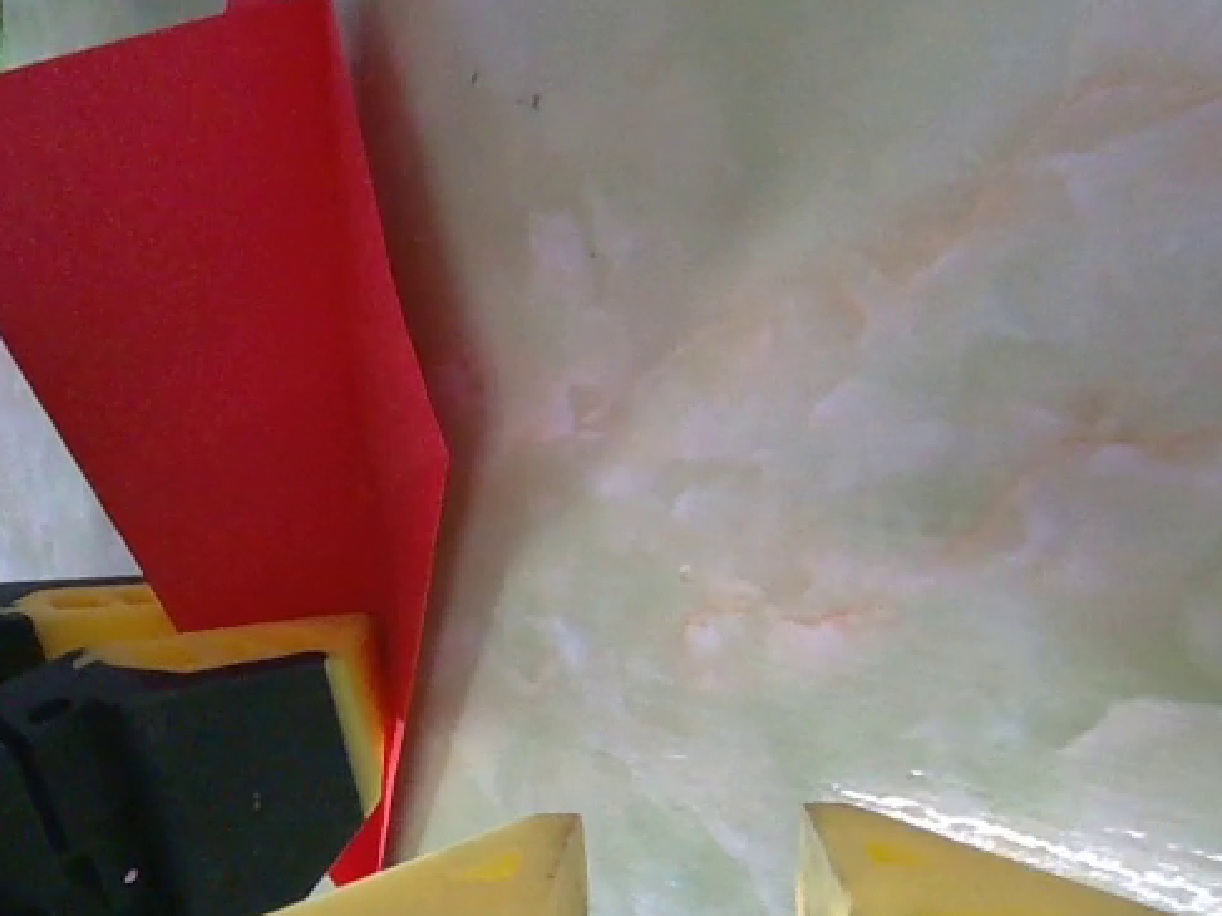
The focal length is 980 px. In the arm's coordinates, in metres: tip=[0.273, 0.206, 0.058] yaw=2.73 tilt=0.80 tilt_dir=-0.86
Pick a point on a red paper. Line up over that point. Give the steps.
Red paper: at (154, 199)
Going straight down, the gripper lands at: (928, 717)
Offset right in the picture ≈ -0.126 m
Offset up in the picture ≈ 0.077 m
Picture right, in the arm's axes = (cos(yaw), sin(yaw)) = (cos(2.73), sin(2.73)) = (-0.916, 0.400)
Picture up, in the arm's axes = (-sin(yaw), cos(yaw)) = (-0.400, -0.916)
Move = offset right × picture right + offset up × picture up = -0.126 × (-0.916, 0.400) + 0.077 × (-0.400, -0.916) = (0.085, -0.121) m
Goal = tip + move = (0.273, 0.206) + (0.085, -0.121) = (0.358, 0.085) m
Length of the move = √(0.085² + (-0.121)²) = 0.148 m
Lined up to begin with (within 0.02 m)? 0.148 ≥ 0.02, so no
